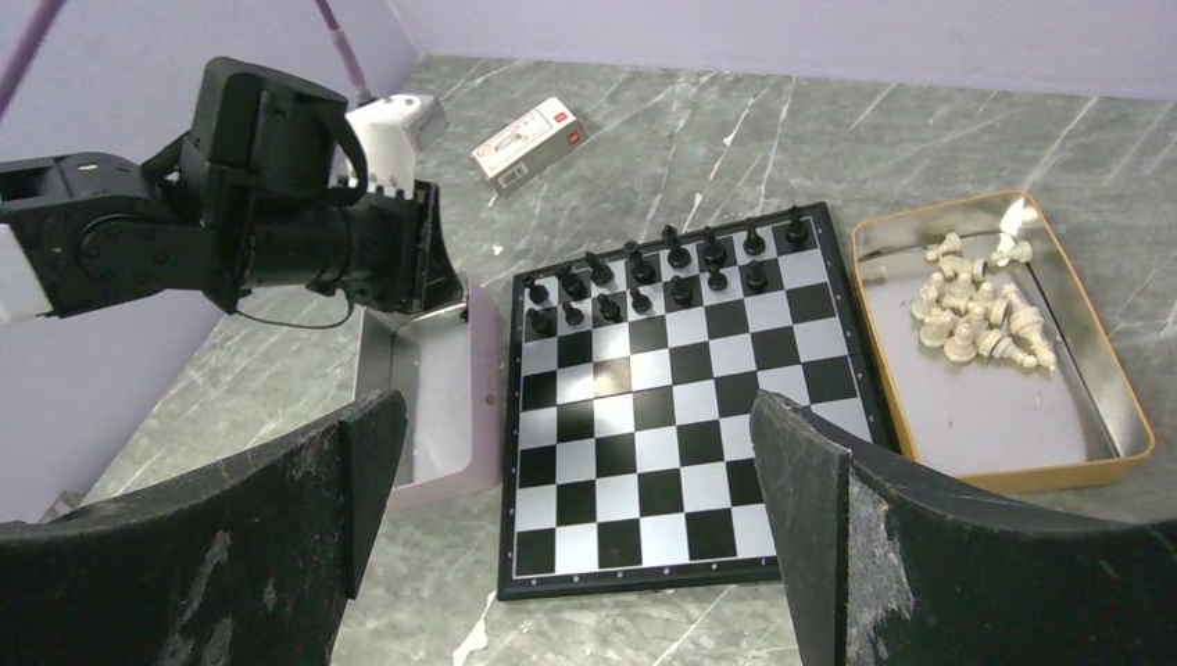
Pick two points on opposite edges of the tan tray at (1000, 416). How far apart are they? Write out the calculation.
Real size ≈ 19.8 cm
Opposite edges: (957, 199), (1041, 490)
Apparent size = √((1041 - 957)² + (490 - 199)²) = 303 px
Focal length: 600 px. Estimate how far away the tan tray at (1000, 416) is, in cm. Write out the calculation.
Depth = focal length × real size / apparent size = 600 × 19.8 / 303 = 39.2 cm
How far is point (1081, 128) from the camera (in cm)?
46.4
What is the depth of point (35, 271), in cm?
27.6
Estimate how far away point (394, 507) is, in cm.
49.9
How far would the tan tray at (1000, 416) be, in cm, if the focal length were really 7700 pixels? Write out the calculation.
Depth = focal length × real size / apparent size = 7700 × 19.8 / 303 = 503.2 cm
